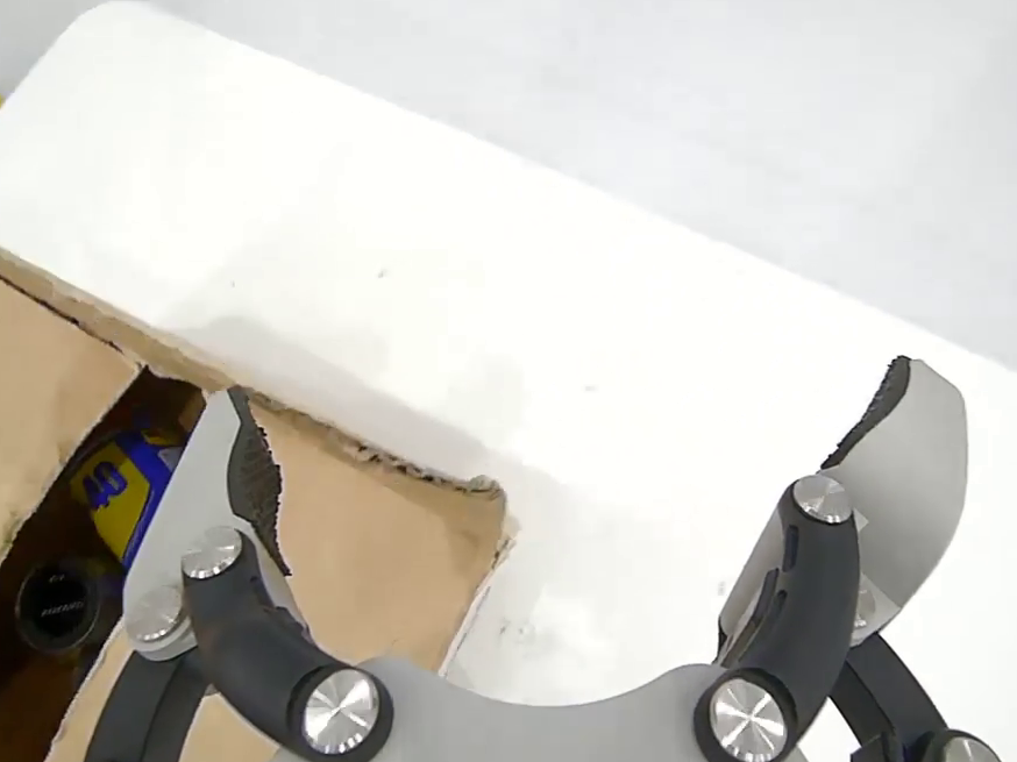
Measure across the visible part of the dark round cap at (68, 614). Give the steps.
Physical size: about 5.2 cm
Edge pixels: (68, 556), (68, 655)
Size in pixels = 655 - 556 = 99 px
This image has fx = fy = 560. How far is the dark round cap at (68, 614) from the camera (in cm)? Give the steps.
Depth = focal length * physical size / size in pixels = 560 * 5.2 / 99 = 29.4 cm
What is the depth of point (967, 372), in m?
0.41
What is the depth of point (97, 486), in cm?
32.0
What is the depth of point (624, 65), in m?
1.27
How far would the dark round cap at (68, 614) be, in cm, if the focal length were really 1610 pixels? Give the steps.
Depth = focal length * physical size / size in pixels = 1610 * 5.2 / 99 = 84.6 cm
